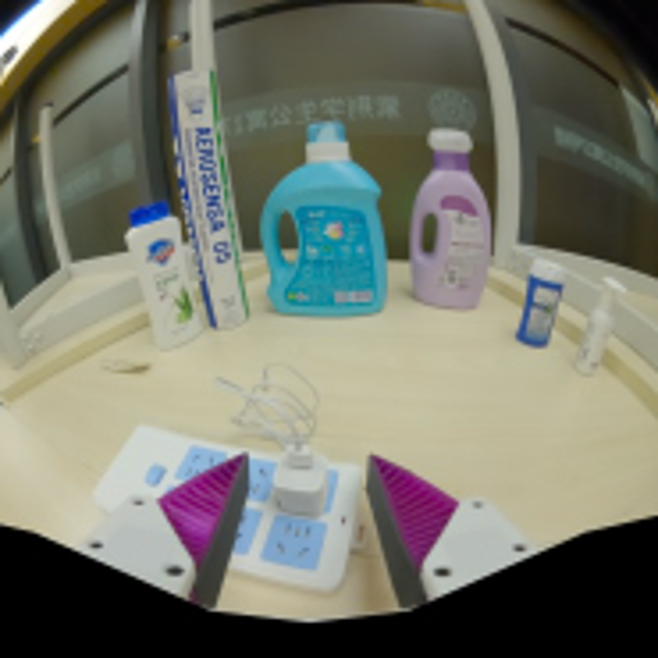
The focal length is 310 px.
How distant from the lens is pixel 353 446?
256mm

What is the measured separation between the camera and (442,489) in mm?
209

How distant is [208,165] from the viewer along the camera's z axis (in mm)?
342

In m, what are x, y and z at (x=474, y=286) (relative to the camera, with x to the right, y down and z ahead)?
(0.225, -0.067, 0.440)

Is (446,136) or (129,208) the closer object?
(446,136)

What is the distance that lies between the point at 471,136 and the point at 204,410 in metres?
0.791

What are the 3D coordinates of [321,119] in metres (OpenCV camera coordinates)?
(-0.009, -0.517, 0.637)

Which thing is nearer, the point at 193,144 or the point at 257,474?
the point at 257,474

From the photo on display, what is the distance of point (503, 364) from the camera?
33.8cm

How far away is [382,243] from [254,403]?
0.907 feet

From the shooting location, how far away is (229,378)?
349 millimetres

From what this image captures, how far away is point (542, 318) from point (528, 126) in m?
0.514

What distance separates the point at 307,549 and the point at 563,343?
43.9 centimetres

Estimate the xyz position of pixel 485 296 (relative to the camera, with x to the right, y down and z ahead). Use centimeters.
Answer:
(28.2, -5.9, 50.8)

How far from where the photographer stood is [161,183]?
75.1cm

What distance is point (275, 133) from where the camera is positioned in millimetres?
672

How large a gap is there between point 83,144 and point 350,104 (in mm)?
965

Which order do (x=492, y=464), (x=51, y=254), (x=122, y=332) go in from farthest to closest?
(x=51, y=254) → (x=122, y=332) → (x=492, y=464)

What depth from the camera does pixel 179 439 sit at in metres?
0.225

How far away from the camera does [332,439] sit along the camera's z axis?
10.41 inches

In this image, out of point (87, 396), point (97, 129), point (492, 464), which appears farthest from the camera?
point (97, 129)

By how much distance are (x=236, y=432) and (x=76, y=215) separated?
122.2 centimetres

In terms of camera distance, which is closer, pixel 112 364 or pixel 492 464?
pixel 492 464
